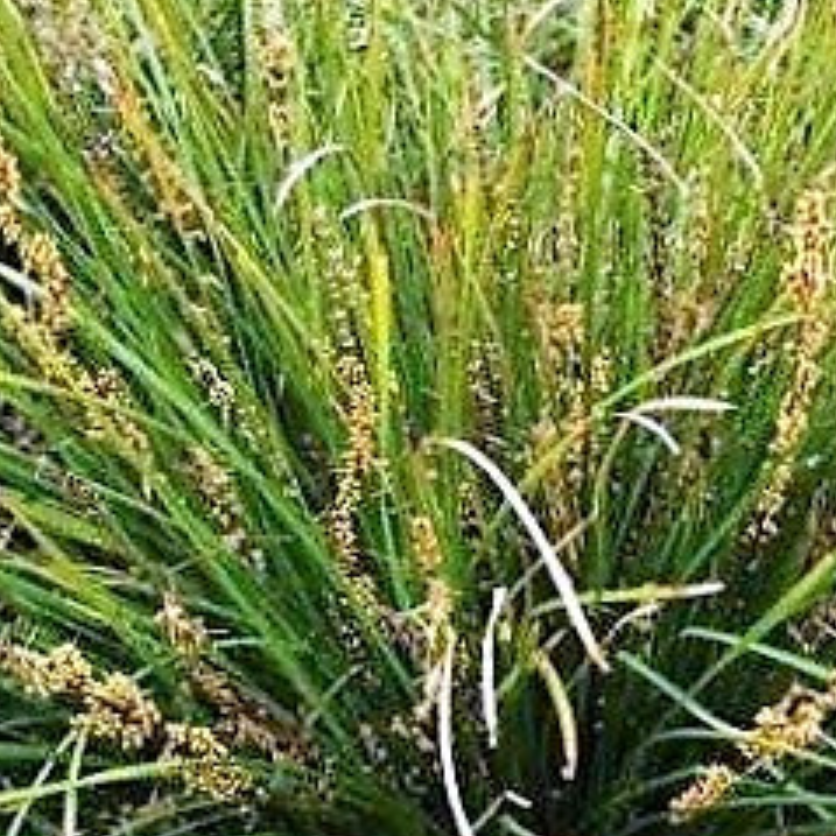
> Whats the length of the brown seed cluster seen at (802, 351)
Roughly 0.15 m.
